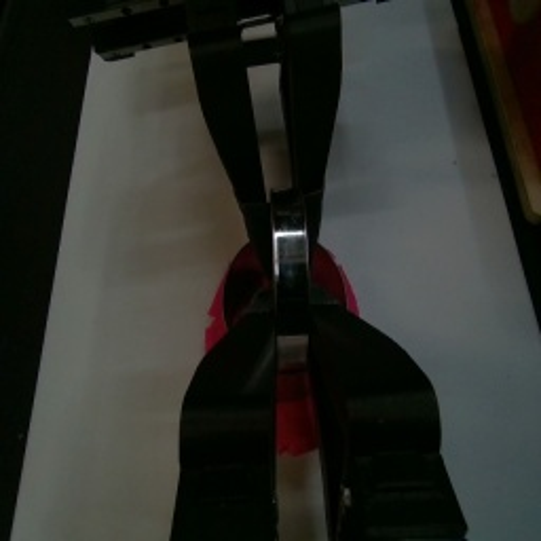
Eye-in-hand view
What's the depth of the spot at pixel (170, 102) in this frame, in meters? That's 0.257 m.
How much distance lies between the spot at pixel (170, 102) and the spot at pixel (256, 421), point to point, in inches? It's about 9.3 in.
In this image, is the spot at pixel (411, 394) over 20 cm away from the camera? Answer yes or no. no
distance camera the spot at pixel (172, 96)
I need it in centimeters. That's 25.9 cm.
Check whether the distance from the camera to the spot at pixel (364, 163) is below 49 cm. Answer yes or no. yes
